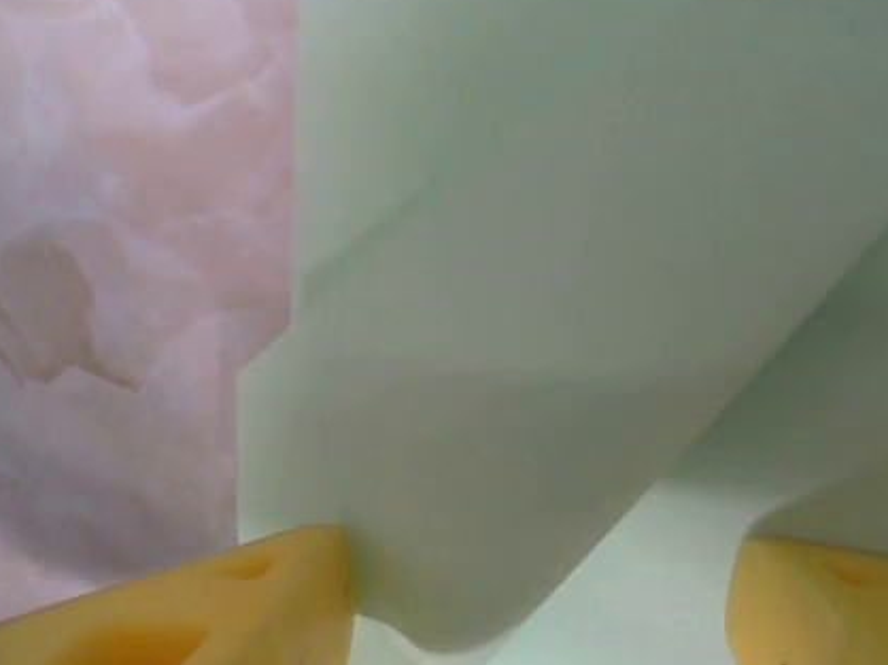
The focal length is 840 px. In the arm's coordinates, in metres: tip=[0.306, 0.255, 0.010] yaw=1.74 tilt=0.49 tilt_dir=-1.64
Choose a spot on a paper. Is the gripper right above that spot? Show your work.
Paper: pixel (619, 156)
Spot straight below the gripper: (579, 539)
Offset right in the picture ≈ 0.004 m
Offset up in the picture ≈ 0.045 m
Picture right, in the arm's axes = (cos(yaw), sin(yaw)) = (cos(1.74), sin(1.74)) = (-0.168, 0.986)
Picture up, in the arm's axes = (-sin(yaw), cos(yaw)) = (-0.986, -0.168)
Move = offset right × picture right + offset up × picture up = 0.004 × (-0.168, 0.986) + 0.045 × (-0.986, -0.168) = (-0.045, -0.004) m
Goal = tip + move = (0.306, 0.255) + (-0.045, -0.004) = (0.261, 0.251) m
Length of the move = √((-0.045)² + (-0.004)²) = 0.045 m
Lined up (within 0.02 m)? 0.045 ≥ 0.02, so no
